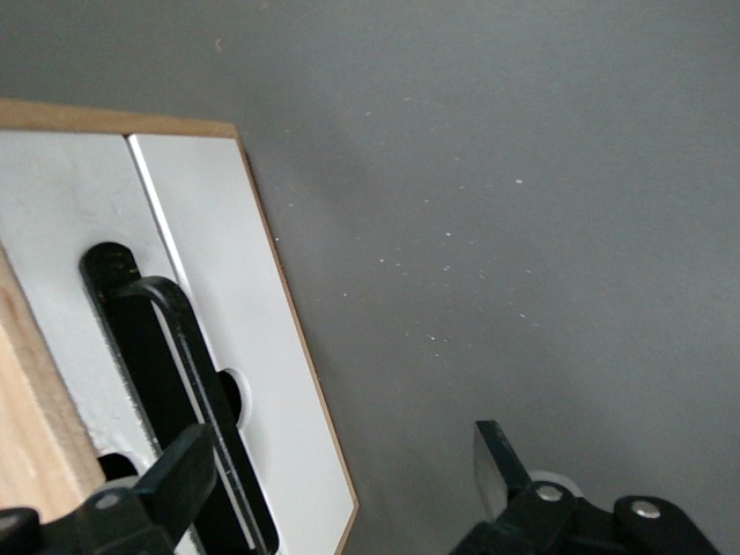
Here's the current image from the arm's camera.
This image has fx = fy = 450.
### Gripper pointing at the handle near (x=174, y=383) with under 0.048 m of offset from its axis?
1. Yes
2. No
2

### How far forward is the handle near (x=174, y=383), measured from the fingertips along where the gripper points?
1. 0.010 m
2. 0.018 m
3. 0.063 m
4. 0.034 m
3

